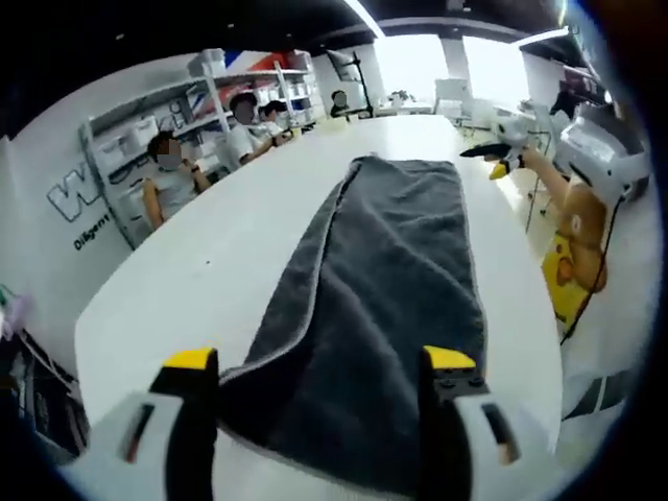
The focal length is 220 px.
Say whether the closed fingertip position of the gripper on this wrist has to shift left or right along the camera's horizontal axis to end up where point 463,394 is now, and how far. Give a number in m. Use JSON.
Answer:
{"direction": "right", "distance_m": 0.055}

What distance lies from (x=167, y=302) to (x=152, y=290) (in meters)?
0.100

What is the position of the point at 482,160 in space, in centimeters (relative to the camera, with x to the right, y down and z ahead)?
(49.3, -28.8, 52.7)

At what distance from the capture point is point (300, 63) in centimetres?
392.1

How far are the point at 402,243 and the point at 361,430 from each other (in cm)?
24.6

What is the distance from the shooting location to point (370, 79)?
4.513 meters

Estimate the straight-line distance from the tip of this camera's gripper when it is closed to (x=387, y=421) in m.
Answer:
0.107

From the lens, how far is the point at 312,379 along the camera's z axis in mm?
186

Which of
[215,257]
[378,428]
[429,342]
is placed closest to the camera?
[378,428]

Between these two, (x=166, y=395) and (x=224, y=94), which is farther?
(x=224, y=94)

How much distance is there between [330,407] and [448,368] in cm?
12.8

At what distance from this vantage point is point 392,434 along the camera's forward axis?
127 mm

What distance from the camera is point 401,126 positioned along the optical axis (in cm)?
112.3

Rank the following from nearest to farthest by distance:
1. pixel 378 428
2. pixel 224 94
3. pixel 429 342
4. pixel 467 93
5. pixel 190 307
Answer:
pixel 378 428 → pixel 429 342 → pixel 190 307 → pixel 224 94 → pixel 467 93

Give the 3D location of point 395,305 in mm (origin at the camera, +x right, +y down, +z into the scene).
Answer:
(75, 60, 232)

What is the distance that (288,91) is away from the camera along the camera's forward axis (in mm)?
3698

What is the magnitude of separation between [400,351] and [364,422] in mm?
77

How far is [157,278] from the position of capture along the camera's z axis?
0.423 meters

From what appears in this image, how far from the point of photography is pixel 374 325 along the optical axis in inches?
8.65

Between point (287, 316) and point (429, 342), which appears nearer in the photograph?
point (429, 342)

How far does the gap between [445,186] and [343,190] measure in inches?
9.20

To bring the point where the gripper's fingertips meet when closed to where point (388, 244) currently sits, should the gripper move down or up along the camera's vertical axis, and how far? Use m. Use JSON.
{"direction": "up", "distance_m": 0.059}

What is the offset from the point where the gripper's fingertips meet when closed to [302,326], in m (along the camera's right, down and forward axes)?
(-0.025, 0.032, 0.106)

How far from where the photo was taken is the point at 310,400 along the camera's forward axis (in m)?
0.169

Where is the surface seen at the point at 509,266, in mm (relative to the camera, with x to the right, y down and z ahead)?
(253, 22, 227)

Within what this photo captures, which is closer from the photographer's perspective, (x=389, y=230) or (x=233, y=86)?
(x=389, y=230)

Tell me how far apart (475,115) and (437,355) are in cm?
608.8
